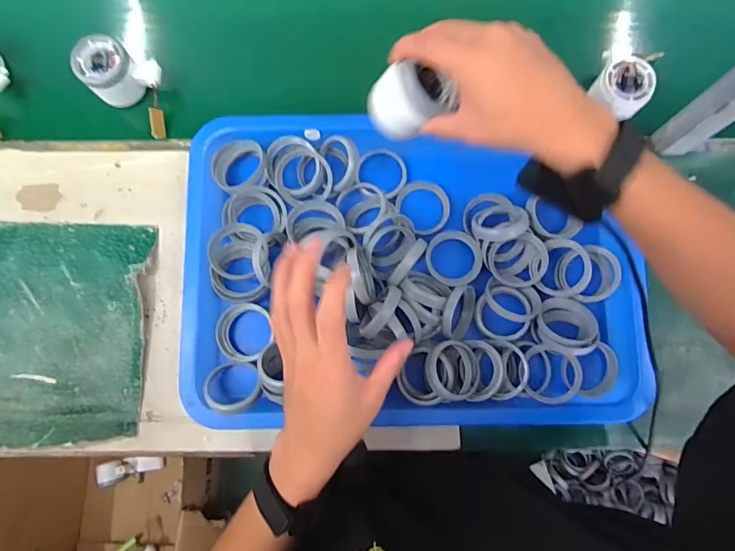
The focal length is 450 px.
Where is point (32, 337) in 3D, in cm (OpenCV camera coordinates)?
(-36.4, 6.8, 50.5)

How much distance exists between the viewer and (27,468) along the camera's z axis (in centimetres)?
99.5

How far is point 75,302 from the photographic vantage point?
509mm

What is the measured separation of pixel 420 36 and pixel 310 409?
27.5cm

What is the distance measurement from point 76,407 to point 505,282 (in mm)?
473

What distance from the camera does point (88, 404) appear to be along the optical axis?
485 millimetres

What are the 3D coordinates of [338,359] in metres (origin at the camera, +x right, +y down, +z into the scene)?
(-0.018, 0.056, 0.297)

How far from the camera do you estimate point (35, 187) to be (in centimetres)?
53.1

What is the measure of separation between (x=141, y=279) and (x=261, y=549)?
0.304 m

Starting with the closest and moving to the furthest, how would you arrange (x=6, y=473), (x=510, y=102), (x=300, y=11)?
1. (x=510, y=102)
2. (x=300, y=11)
3. (x=6, y=473)

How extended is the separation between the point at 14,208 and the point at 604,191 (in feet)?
1.961

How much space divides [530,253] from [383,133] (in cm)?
21.5

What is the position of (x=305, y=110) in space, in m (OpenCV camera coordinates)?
(-0.128, -0.342, 0.960)

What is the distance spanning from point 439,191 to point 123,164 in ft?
1.193

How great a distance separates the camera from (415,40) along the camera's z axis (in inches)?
13.03

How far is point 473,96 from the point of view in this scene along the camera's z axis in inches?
12.64

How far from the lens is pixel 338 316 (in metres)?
0.292

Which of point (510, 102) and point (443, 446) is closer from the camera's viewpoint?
point (510, 102)

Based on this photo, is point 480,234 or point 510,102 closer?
point 510,102

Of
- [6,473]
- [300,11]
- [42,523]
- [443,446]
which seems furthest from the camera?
[42,523]

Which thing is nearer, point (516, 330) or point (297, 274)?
point (297, 274)

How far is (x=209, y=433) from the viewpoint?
1.552ft

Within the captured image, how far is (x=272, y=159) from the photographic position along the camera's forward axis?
1.618ft
